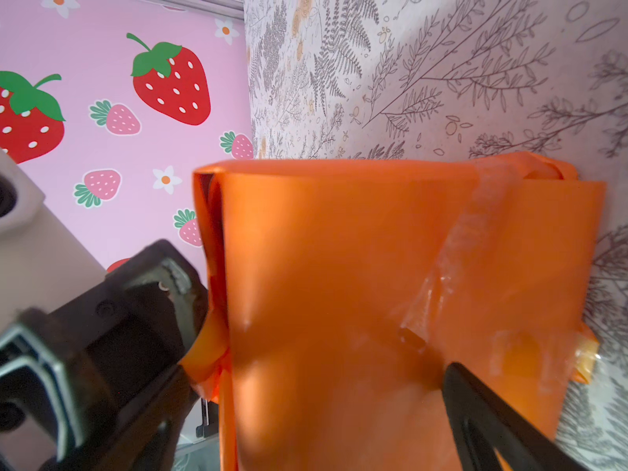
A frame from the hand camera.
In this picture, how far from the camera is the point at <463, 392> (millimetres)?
84 mm

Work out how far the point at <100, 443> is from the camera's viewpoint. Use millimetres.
63 mm

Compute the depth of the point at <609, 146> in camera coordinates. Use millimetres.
97 mm

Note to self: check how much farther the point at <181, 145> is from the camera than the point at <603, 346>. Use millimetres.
560 mm

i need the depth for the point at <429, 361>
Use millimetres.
90 mm

